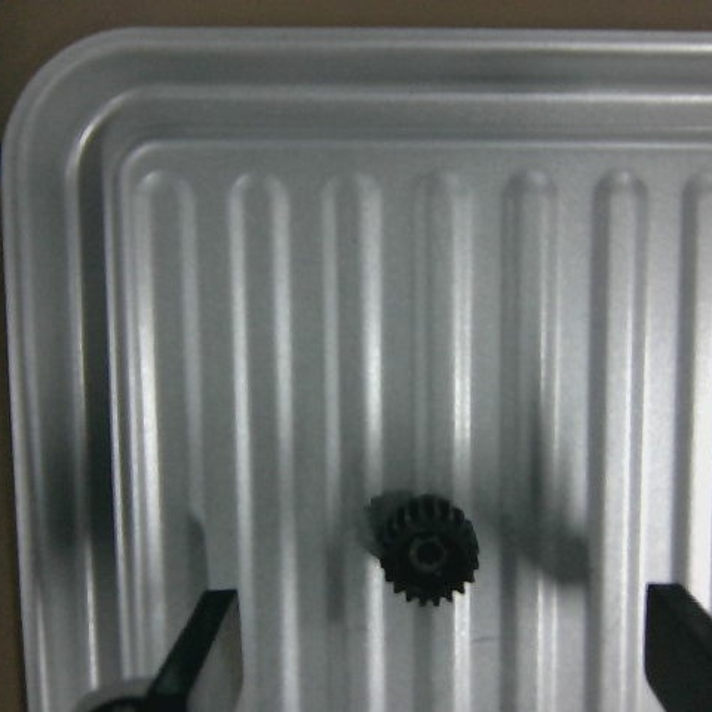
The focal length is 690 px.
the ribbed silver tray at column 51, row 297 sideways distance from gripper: left 8.5 cm
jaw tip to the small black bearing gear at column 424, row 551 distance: 1.8 cm
